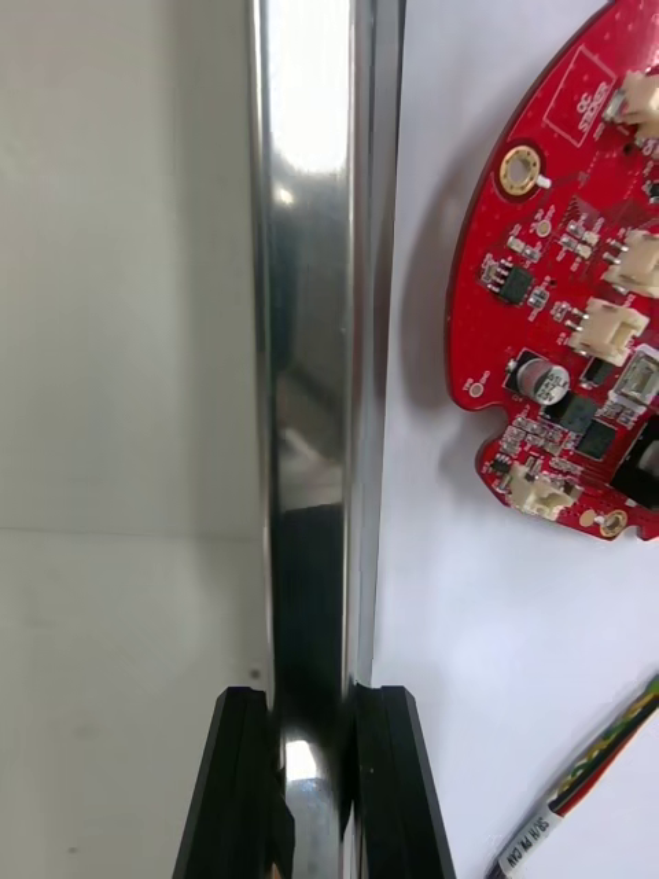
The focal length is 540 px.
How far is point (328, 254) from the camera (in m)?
0.064
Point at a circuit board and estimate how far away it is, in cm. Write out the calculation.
Position in the image: (563, 317)
Edges: (552, 61), (552, 521)
Span in the image = 521 - 61 = 460 px
Physical span: about 8.8 cm
Depth = focal length * physical span / span in the image = 540 * 8.8 / 460 = 10.3 cm
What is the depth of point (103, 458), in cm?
11.9
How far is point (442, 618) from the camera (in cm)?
13.4
